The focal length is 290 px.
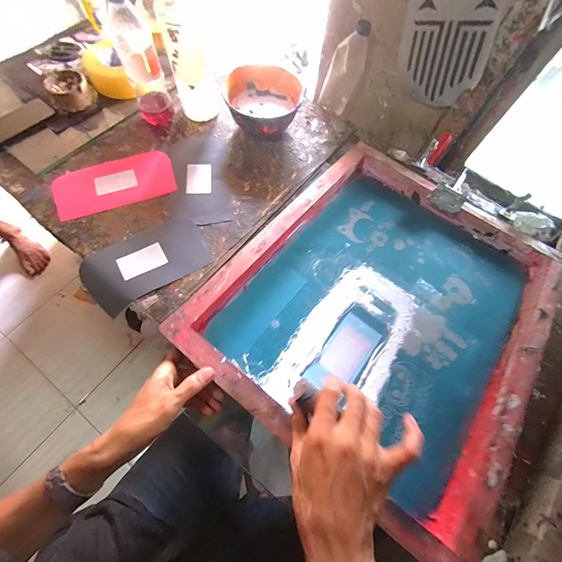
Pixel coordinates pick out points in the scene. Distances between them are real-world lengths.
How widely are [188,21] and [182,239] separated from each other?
37.3 centimetres

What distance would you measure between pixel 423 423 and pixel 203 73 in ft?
2.410

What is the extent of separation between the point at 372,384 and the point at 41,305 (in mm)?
1226

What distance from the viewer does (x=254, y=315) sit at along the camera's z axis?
44.6 centimetres

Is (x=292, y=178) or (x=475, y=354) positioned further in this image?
(x=292, y=178)

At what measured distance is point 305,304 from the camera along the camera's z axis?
466 millimetres

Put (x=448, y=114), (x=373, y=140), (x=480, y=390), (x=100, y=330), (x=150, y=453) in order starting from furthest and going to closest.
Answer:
1. (x=100, y=330)
2. (x=373, y=140)
3. (x=448, y=114)
4. (x=150, y=453)
5. (x=480, y=390)

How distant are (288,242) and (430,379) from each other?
12.42 inches

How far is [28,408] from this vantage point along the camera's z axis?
37.57 inches

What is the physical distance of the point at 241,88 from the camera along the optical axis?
637 mm

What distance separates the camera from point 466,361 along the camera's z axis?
1.468ft

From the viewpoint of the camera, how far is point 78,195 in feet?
1.867

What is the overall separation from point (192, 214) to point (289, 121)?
0.952ft

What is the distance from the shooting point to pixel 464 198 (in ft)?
1.757

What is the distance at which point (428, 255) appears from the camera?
0.535 metres

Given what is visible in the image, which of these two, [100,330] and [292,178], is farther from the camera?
[100,330]

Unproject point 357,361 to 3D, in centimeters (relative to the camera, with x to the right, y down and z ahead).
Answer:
(11.5, 12.2, 43.3)

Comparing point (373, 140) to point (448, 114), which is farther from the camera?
point (373, 140)

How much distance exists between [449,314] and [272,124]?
0.497 m

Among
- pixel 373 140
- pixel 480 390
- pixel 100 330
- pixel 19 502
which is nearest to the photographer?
pixel 19 502

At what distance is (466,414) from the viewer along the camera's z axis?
0.411 m

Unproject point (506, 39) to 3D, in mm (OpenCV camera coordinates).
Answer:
(375, -402, 475)

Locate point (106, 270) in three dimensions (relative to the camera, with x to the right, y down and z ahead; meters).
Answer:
(-0.313, -0.018, 0.510)
